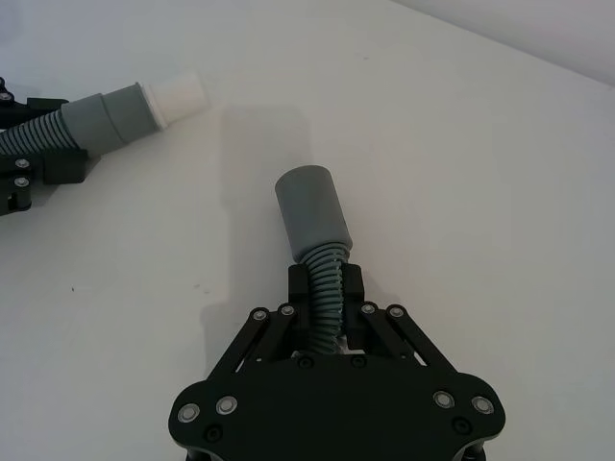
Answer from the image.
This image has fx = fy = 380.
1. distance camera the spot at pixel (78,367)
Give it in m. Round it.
around 0.16 m
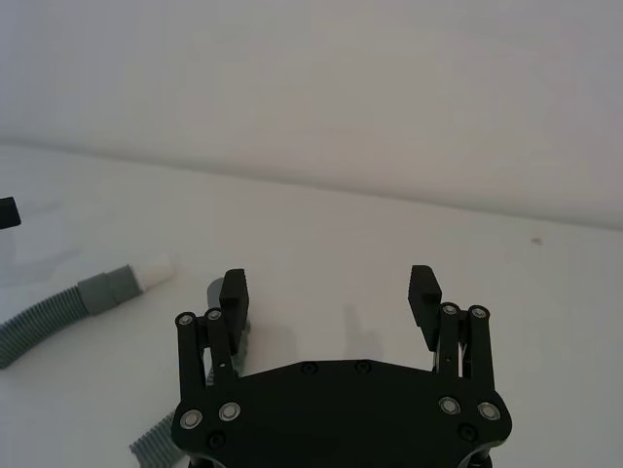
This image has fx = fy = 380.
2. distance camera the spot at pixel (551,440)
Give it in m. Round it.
around 0.24 m
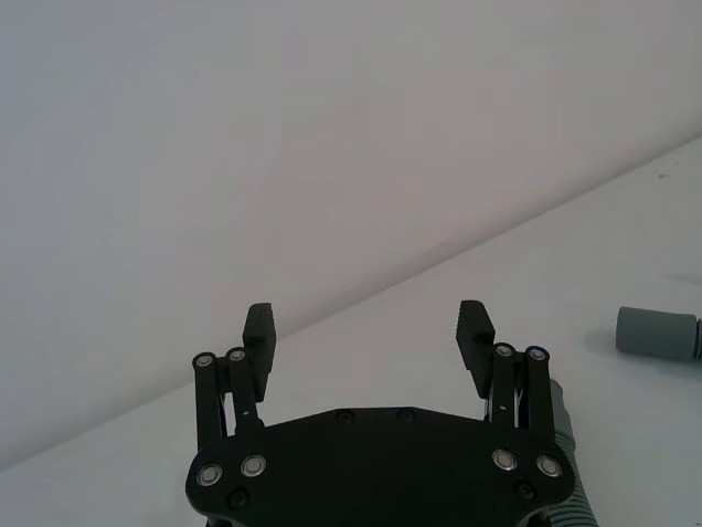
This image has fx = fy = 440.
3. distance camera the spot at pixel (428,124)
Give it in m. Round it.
around 0.39 m
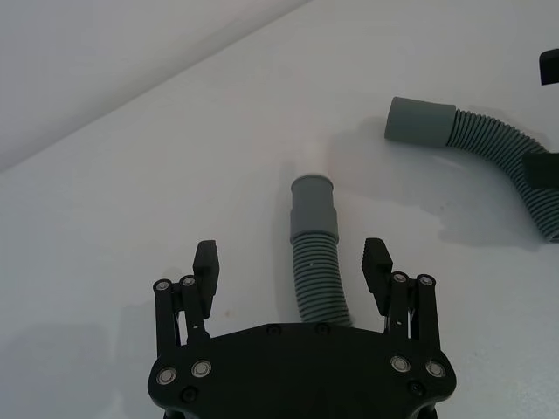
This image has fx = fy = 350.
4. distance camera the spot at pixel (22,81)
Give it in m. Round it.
around 0.24 m
